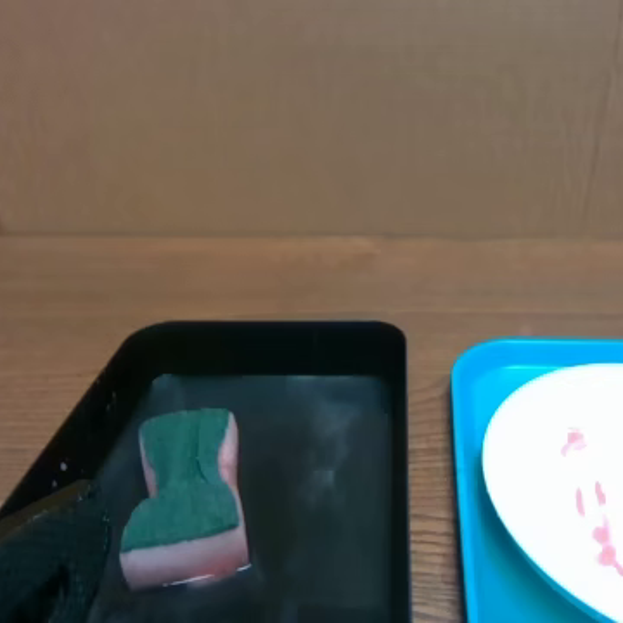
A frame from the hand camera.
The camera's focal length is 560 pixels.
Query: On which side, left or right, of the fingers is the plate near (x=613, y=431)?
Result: right
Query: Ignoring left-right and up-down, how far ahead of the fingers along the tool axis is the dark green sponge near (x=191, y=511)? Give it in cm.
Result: 12.5 centimetres
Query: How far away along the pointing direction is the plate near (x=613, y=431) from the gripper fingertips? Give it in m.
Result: 0.204 metres
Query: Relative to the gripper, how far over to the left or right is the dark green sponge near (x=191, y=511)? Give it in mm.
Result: 90 millimetres left
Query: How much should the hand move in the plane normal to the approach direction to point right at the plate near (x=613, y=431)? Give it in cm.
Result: 14.0 centimetres right; 14.3 centimetres down
